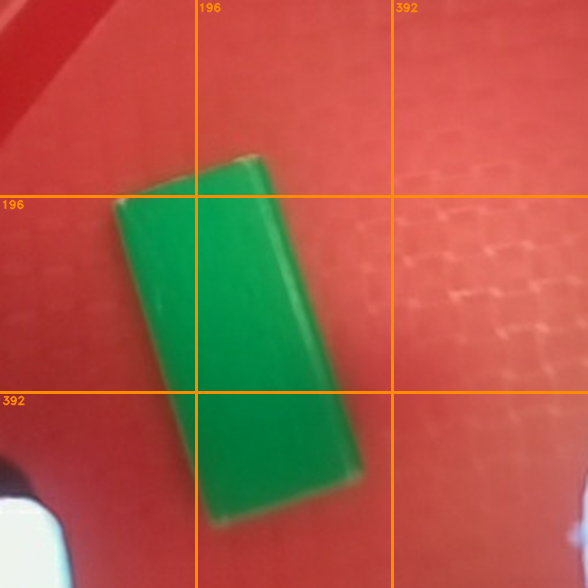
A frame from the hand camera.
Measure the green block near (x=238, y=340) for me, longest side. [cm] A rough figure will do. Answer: 6
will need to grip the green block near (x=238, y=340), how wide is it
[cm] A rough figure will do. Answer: 3
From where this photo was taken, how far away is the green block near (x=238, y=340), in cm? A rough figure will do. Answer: 13
